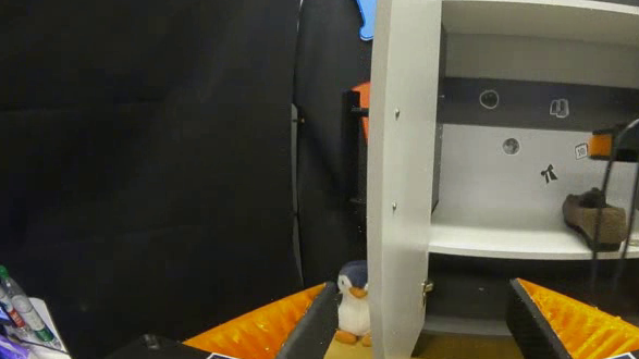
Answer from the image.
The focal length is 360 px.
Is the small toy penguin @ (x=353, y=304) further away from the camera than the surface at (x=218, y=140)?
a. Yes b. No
b

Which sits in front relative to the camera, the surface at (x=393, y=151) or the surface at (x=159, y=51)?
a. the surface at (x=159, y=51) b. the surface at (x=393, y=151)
b

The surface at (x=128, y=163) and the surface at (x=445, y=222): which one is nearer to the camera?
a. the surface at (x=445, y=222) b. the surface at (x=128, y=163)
a

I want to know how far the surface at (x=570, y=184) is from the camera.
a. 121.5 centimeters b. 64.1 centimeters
b

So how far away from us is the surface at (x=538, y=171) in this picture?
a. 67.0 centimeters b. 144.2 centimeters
a

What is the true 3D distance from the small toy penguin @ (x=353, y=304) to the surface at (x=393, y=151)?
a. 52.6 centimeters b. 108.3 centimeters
a

